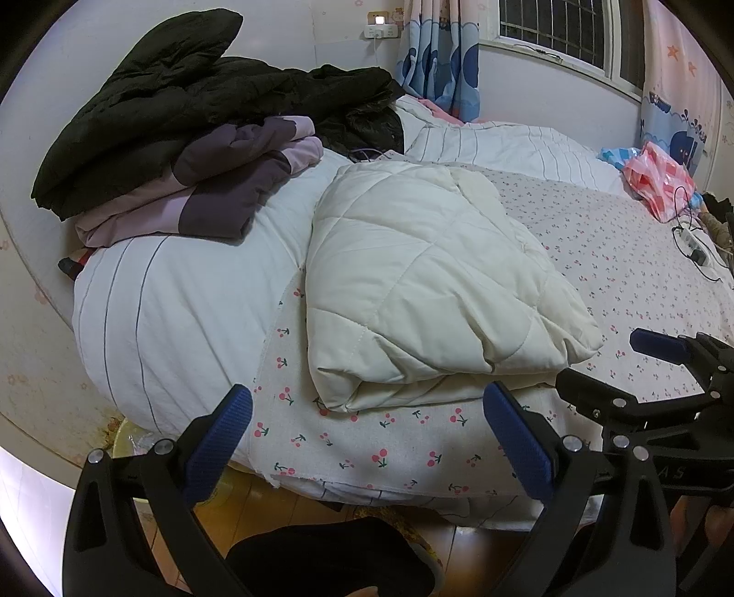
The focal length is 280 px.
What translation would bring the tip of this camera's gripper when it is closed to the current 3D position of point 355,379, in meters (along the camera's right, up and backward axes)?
(-0.007, -0.013, -0.054)

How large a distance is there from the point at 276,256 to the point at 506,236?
0.242 m

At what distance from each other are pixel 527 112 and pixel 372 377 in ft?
4.080

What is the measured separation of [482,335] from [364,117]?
27.35 inches

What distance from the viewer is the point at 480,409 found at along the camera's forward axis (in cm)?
22.1

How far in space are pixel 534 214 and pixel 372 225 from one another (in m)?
0.451

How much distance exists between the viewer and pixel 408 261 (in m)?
0.196

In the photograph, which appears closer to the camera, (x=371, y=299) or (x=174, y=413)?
(x=371, y=299)

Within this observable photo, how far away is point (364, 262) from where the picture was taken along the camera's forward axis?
20.3cm

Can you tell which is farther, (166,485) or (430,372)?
(430,372)

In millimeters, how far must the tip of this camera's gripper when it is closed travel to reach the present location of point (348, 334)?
52

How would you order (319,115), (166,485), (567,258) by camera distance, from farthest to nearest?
(319,115) > (567,258) > (166,485)

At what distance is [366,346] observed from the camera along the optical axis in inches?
6.91

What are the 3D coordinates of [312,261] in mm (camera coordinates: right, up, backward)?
(-48, 40, -244)

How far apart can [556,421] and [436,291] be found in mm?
176

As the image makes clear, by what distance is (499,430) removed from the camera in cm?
9.3

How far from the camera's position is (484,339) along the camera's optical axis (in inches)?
6.95

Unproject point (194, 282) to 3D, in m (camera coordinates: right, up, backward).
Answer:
(-0.167, 0.024, -0.238)

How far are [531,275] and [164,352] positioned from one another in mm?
339

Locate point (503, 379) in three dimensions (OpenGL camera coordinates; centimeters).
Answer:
(11.4, -6.0, -21.2)

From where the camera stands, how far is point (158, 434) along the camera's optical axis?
0.276 meters

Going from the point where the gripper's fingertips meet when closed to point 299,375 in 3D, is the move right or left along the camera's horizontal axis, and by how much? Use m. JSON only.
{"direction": "left", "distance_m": 0.060}

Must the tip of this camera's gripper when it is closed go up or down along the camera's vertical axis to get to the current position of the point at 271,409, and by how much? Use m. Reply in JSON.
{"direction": "down", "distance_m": 0.056}

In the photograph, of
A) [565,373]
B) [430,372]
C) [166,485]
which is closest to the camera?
[166,485]

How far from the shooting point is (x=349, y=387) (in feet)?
0.617

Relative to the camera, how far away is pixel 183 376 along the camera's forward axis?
0.227 meters

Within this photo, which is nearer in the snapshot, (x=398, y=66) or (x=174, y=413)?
(x=174, y=413)
